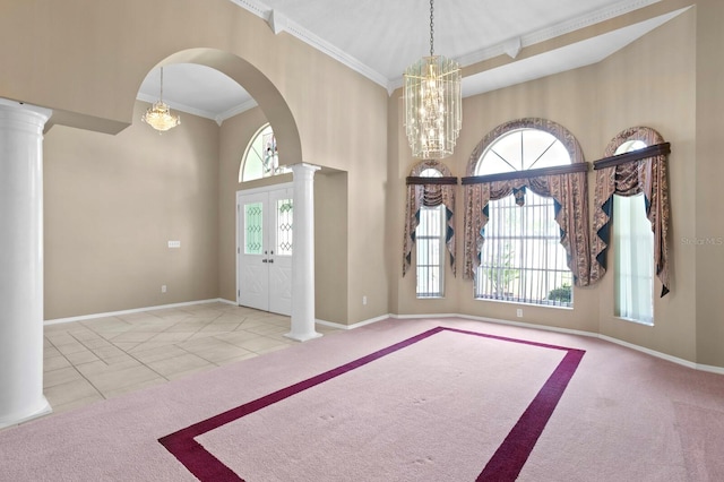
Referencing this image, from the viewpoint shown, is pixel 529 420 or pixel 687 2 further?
pixel 687 2

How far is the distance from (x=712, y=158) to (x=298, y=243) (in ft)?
15.4

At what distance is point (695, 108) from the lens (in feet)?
12.3

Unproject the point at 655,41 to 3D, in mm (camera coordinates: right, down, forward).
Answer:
(3395, -2309, 4141)

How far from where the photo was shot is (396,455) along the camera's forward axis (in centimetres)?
223

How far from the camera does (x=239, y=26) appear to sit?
3.88 meters

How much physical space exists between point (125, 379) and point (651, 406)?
462 centimetres

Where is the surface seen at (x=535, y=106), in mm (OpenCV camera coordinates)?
(2610, -2015, 5383)

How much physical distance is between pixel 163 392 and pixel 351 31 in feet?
15.0

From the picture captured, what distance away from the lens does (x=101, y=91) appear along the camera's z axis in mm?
2883

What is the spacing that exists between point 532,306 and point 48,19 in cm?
620

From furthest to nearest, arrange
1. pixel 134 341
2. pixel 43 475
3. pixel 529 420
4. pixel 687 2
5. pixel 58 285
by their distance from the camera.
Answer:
pixel 58 285, pixel 134 341, pixel 687 2, pixel 529 420, pixel 43 475

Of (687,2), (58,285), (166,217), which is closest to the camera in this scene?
(687,2)

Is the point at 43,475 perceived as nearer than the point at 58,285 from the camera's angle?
Yes

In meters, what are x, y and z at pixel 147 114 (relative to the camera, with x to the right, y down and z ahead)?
(-3.26, -1.92, 5.45)

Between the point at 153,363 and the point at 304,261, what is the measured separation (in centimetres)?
207

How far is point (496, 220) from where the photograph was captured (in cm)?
573

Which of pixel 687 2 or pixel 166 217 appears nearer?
pixel 687 2

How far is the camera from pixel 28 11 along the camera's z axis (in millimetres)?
2541

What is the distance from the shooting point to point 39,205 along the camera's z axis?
272 centimetres

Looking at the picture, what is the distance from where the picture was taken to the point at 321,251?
5.68 metres

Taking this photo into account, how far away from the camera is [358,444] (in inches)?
92.6

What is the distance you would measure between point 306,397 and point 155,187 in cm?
568
